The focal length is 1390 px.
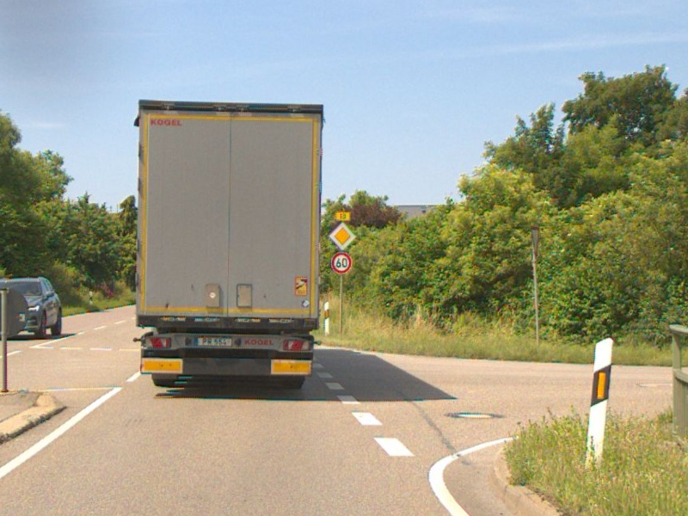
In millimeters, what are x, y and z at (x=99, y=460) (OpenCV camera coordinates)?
(-2165, 1706, 12192)

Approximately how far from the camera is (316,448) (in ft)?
44.2

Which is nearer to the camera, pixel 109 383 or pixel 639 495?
pixel 639 495

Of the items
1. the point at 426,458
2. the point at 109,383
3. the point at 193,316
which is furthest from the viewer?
the point at 109,383

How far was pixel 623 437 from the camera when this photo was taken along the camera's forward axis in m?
11.4

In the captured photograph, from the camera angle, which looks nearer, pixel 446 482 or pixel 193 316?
pixel 446 482

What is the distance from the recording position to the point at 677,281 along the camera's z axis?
35537 millimetres

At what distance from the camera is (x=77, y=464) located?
1199cm

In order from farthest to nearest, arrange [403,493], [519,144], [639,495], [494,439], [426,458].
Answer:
[519,144] → [494,439] → [426,458] → [403,493] → [639,495]

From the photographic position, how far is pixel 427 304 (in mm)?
44531

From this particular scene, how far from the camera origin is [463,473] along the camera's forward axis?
1169 cm

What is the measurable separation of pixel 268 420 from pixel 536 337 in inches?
866

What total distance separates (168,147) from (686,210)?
19.7 meters

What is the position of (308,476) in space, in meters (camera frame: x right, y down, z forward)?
(-0.30, 1.71, 11.45)

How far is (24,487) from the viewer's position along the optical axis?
34.2 ft

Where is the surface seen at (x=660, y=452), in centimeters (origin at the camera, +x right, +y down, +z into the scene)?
(226, 133, 1002)

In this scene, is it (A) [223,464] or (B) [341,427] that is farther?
(B) [341,427]

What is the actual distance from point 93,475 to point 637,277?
2852cm

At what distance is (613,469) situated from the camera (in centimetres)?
945

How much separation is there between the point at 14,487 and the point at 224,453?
9.54 feet

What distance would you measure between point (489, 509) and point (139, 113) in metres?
12.4

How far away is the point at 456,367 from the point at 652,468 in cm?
1903

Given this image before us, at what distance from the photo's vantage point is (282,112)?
18.8 meters
